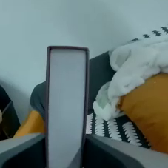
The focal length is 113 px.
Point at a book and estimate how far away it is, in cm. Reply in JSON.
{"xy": [66, 114], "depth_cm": 9.2}
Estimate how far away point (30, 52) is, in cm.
67.5
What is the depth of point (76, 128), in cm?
9.3
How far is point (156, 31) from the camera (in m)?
0.501
